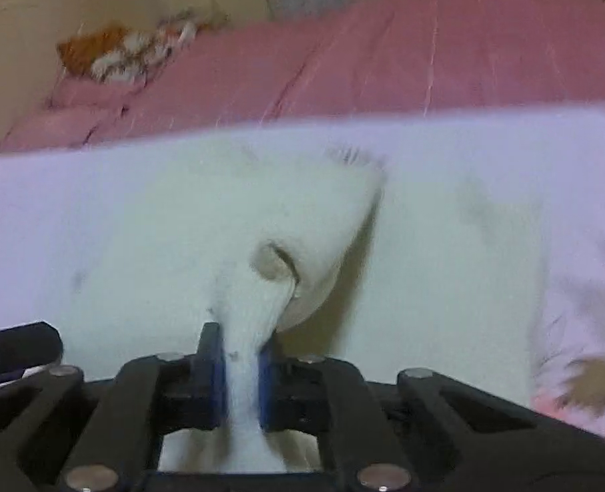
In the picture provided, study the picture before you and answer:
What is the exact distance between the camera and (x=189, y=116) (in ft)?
4.192

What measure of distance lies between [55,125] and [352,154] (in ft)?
4.379

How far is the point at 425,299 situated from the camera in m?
0.244

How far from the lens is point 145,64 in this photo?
1690mm

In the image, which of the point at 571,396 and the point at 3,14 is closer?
the point at 571,396

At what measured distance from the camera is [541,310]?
21.9cm

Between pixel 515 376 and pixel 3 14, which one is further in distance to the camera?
pixel 3 14

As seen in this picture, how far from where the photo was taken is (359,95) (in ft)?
3.366

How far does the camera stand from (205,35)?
2.010 meters

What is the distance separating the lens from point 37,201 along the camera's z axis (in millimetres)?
418

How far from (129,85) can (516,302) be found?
1626 mm

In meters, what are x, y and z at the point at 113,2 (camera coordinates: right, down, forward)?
(-0.807, -1.068, 1.879)

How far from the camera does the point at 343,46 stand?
129.9 cm

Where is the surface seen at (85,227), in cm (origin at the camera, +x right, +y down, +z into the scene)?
(-16.9, -1.4, 36.5)

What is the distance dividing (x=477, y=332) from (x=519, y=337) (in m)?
0.021

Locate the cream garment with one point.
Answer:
[226, 227]

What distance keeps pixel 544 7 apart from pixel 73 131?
1478 mm

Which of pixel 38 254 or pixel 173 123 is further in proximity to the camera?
pixel 173 123
